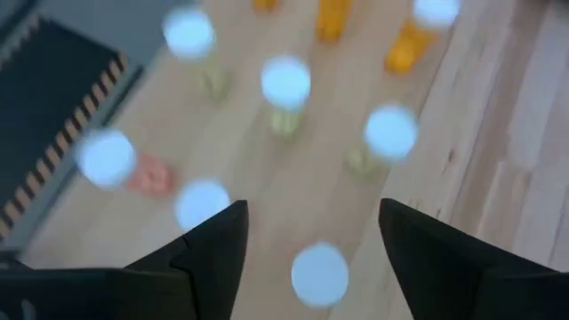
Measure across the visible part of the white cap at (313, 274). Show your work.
True size ≈ 2.6 cm
Endpoints: (291, 274), (348, 274)
Size in the image = 348 - 291 = 57 px
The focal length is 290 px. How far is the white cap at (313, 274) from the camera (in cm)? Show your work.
Distance = focal length · true size / size in the image = 290 · 2.6 / 57 = 13.2 cm
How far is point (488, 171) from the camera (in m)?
0.359
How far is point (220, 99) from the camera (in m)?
0.214
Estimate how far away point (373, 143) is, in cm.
14.5
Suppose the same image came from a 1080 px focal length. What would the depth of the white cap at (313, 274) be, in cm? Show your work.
Distance = focal length · true size / size in the image = 1080 · 2.6 / 57 = 49.3 cm
